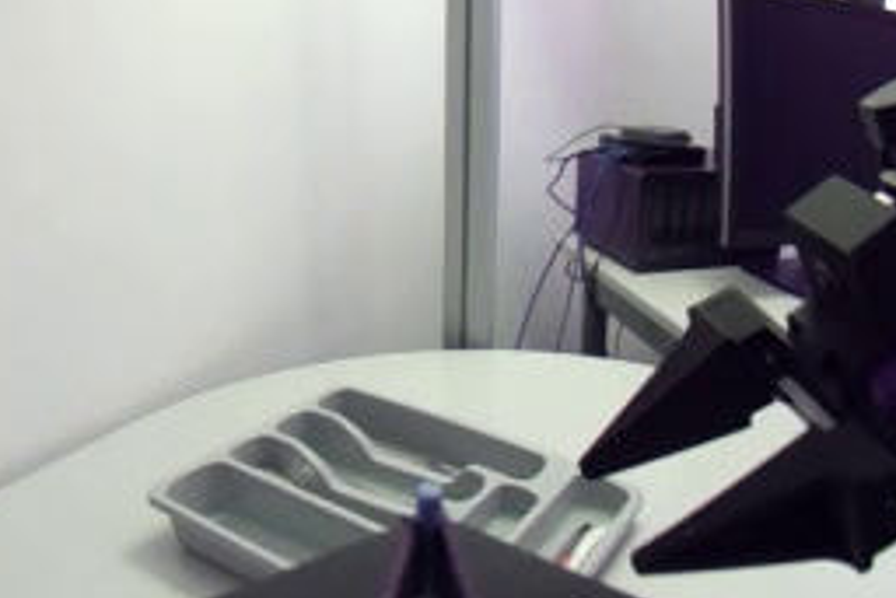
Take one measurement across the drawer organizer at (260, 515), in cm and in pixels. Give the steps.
Physical size ≈ 38.9 cm
Opposite edges: (155, 487), (582, 478)
Size in the image = √((582 - 155)² + (487 - 478)²) = 427 px
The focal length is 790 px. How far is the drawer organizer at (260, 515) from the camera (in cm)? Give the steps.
Distance from the camera = focal length · physical size / size in the image = 790 · 38.9 / 427 = 72.0 cm
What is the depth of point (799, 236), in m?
0.25
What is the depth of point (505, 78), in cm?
157.8
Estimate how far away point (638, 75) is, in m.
2.10
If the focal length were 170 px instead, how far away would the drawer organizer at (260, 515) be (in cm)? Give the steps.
Distance from the camera = focal length · physical size / size in the image = 170 · 38.9 / 427 = 15.5 cm
